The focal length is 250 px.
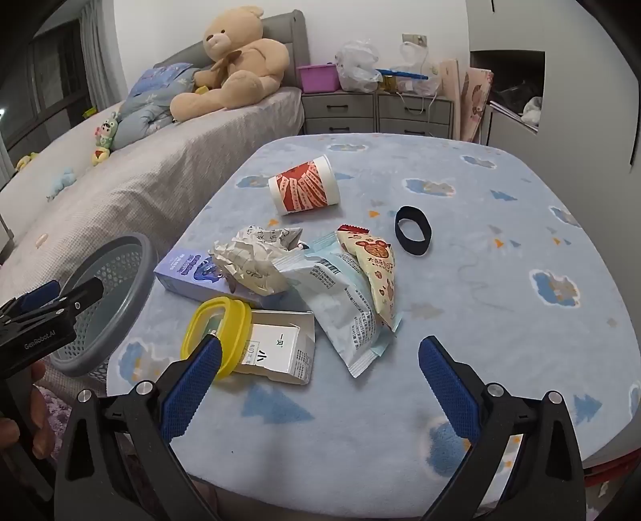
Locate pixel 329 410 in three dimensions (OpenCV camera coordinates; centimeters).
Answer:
(0.6, 10.3, 15.8)

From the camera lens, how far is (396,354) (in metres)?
0.182

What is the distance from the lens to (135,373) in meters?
0.180

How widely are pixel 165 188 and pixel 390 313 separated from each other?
2.087 ft

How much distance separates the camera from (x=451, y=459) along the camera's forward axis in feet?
0.380

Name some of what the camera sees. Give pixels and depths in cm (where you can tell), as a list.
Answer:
- red-and-white paper cup (305, 190): 28.9 cm
- yellow lid (216, 333)
- black band (413, 229)
- blue cloud-print table cover (481, 321): 18.8 cm
- grey perforated waste basket (112, 281): 36.3 cm
- small white carton (277, 353): 16.6 cm

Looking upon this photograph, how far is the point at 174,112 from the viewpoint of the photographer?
0.939m

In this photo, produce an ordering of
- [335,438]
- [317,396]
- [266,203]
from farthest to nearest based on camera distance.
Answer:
[266,203]
[317,396]
[335,438]

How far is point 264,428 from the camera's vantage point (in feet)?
0.494

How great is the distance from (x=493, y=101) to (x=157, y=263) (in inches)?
62.98

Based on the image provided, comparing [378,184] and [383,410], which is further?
[378,184]

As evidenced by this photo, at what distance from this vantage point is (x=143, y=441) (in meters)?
0.040

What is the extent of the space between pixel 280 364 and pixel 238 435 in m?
0.069

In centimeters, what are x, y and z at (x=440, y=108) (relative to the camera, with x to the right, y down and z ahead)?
(70.9, -94.8, 110.2)

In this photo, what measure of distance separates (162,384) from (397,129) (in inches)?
63.30

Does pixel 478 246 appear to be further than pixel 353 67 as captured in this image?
No

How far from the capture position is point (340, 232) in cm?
24.0

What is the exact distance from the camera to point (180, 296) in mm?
246
